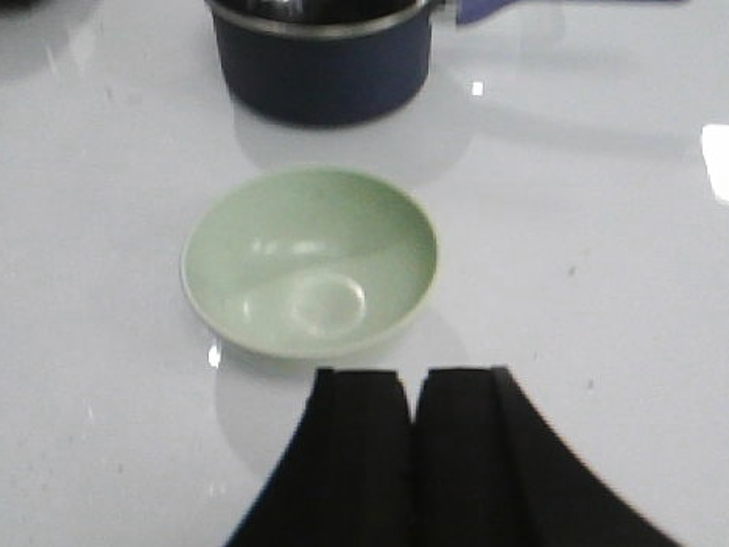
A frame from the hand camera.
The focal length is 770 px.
The spot at x=281, y=208 is how far from the camera? (in metres)
0.462 m
The spot at x=623, y=251 — depth? (in metres)
0.477 m
Along the camera's viewing axis, how much farther is the spot at x=407, y=98 than the spot at x=243, y=368? (in metres)
0.139 m
i need the depth for the spot at x=239, y=312
(in metres)
0.449 m
